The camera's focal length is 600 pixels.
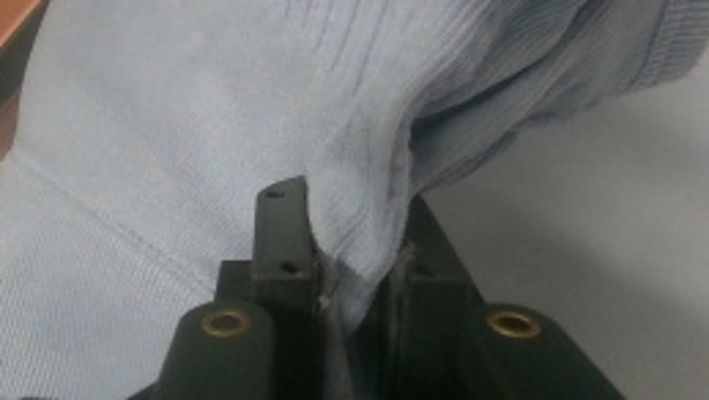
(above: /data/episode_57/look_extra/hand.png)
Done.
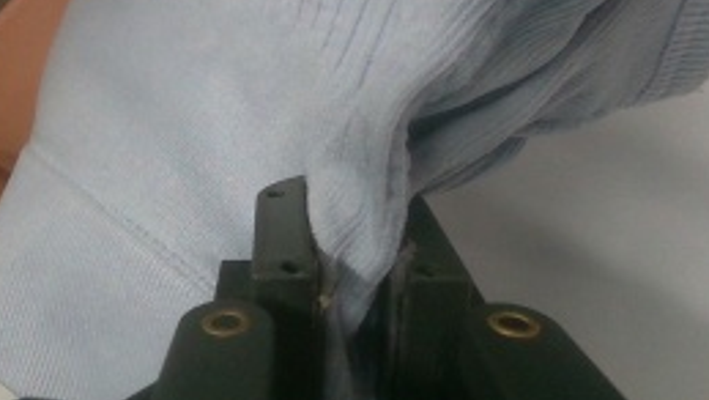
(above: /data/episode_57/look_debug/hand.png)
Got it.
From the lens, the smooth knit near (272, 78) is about 4.2 inches away.
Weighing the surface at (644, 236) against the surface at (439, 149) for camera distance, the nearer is the surface at (439, 149).
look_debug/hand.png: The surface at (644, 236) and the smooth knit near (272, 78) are 6.9 inches apart.
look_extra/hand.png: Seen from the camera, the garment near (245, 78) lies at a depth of 4.2 inches.
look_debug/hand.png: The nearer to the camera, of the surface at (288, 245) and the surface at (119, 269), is the surface at (288, 245).
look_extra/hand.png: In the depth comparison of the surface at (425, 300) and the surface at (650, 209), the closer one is the surface at (425, 300).
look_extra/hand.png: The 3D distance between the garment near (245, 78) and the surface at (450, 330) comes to 2.3 inches.
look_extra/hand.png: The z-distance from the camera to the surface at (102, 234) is 4.7 inches.
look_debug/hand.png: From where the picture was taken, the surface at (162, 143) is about 4.7 inches away.
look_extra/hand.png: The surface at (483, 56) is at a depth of 3.5 inches.
